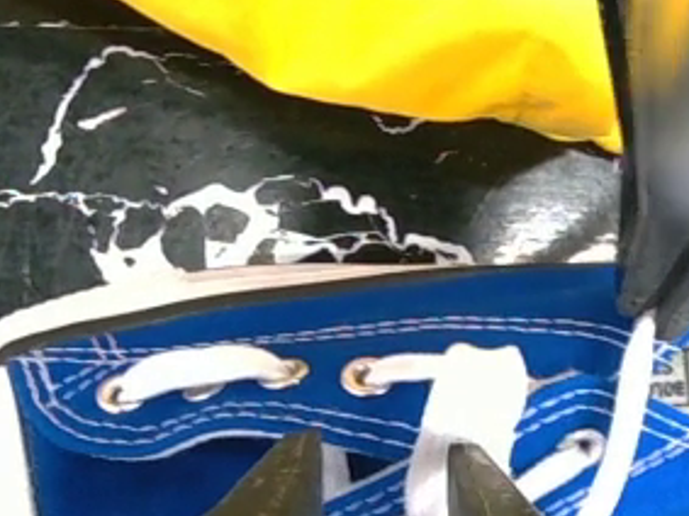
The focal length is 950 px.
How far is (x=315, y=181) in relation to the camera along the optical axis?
0.235 meters

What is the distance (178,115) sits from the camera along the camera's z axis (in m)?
0.234

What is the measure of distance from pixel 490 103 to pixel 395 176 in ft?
0.113

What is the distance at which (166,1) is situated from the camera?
212 millimetres

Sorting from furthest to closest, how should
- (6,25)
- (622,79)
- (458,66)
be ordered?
(6,25), (458,66), (622,79)

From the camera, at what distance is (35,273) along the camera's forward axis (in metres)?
0.224

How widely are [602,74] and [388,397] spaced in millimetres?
85

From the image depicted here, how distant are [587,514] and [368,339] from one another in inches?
2.07

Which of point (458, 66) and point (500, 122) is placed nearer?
point (458, 66)

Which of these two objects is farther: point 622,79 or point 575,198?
point 575,198

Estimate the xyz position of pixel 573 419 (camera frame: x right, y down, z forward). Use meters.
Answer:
(0.041, 0.029, 0.165)

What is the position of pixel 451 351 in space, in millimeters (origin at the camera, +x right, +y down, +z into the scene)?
(18, 16, 158)

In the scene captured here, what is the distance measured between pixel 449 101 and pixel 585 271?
0.050 metres

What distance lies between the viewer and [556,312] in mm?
180

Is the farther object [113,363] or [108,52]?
[108,52]

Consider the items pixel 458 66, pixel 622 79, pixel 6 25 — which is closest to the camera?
pixel 622 79

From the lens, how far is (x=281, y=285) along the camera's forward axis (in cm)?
20.5

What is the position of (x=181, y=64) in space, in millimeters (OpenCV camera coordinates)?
(-39, -46, 235)

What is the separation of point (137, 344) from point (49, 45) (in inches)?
3.24

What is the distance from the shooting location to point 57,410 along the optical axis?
182 millimetres

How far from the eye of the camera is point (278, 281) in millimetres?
207

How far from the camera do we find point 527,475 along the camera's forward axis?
166 millimetres

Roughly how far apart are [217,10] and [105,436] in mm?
96
